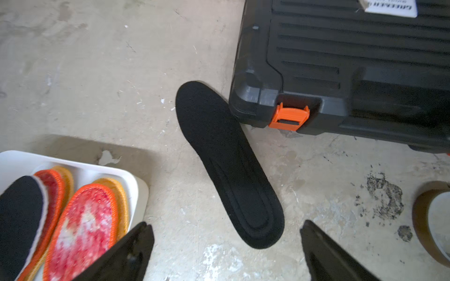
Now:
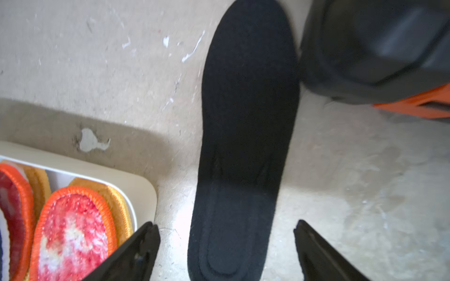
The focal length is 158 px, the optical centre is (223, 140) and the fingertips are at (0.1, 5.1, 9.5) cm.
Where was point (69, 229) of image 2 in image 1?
[85, 214]
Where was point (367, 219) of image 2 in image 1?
[285, 196]
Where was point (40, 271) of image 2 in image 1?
[57, 248]
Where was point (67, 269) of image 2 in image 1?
[77, 246]
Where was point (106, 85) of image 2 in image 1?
[123, 124]
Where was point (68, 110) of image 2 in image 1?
[96, 140]
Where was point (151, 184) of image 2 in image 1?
[146, 184]
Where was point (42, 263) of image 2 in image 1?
[60, 241]
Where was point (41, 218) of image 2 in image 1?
[67, 206]
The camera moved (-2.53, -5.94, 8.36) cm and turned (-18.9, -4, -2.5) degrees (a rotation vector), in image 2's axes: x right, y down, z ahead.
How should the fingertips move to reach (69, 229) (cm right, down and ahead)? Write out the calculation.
Match in image 1: (85, 214)
Lens distortion: small
With the camera's turn undone = (85, 214) rotated by (18.9, 4, 2.5) degrees = (112, 150)
Shift in y = 150 - 229 = -79 px
Pixels from centre = 150 - 140 = 10 px
Depth = (focal length × move down - pixels from centre × move ahead) / shift = (158 × (-5.94) - 10 × 8.36) / (-79) = (-938.52 - 83.6) / (-79) = -1022.12 / (-79) = 12.9 cm
Right of the camera ≈ -12.6 cm
Down from the camera ≈ 6.9 cm
From the fingertips = (right, down, depth) - fingertips = (-12.6, 6.9, 12.9) - (0.1, 5.1, 9.5) = (-12.7, 1.8, 3.4) cm
Is that point where the fingertips would close? no
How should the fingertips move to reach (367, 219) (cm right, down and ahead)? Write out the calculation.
Match in image 1: (285, 196)
Lens distortion: small
With the camera's turn undone = (285, 196) rotated by (18.9, 4, 2.5) degrees = (293, 145)
Shift in x = 293 - 367 = -74 px
Pixels from centre = 293 - 223 = 70 px
Depth = (focal length × move right - pixels from centre × move ahead) / shift = (158 × (-2.53) - 70 × 8.36) / (-74) = (-399.74 - 585.2) / (-74) = -984.94 / (-74) = 13.3 cm
Right of the camera ≈ 12.1 cm
Down from the camera ≈ 6.2 cm
From the fingertips = (right, down, depth) - fingertips = (12.1, 6.2, 13.3) - (0.1, 5.1, 9.5) = (12.0, 1.1, 3.8) cm
Is that point where the fingertips would close? no
